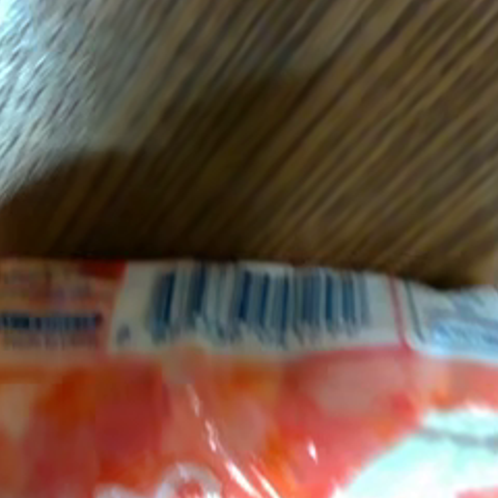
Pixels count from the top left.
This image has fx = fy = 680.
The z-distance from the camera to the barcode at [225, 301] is 8 centimetres.
